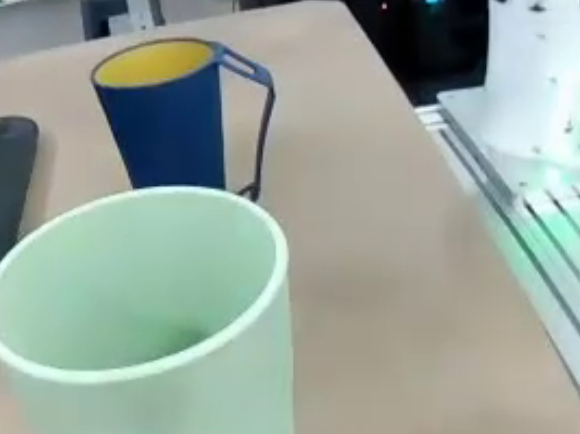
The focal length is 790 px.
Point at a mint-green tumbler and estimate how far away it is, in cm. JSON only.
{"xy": [137, 317], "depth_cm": 26.5}
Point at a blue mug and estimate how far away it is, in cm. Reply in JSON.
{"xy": [161, 85], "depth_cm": 43.6}
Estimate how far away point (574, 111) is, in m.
0.710
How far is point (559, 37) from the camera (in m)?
0.680
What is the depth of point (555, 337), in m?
0.579
